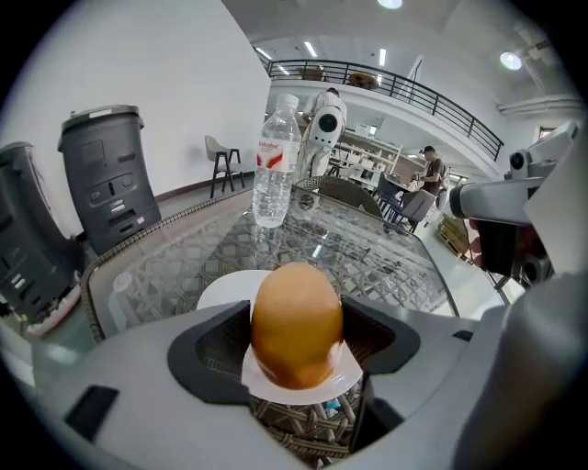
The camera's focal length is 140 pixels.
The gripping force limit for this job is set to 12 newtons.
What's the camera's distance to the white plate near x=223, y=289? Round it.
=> The white plate near x=223, y=289 sits about 13 centimeters away.
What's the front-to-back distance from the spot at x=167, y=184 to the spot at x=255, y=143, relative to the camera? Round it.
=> by 114 centimeters
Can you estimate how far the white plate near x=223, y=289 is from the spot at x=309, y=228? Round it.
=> About 23 centimeters apart.
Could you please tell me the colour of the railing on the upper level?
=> Black.
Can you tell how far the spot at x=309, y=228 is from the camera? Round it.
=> Close to 32 centimeters.
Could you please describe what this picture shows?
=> A gripper holds a brown, egg-shaped object above a white plate on a glass-topped woven table, with a clear bottle on the table and large dark containers, chairs, a white robot and a person in the bright room behind.
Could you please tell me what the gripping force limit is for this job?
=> The gripping force limit is 12 newtons.
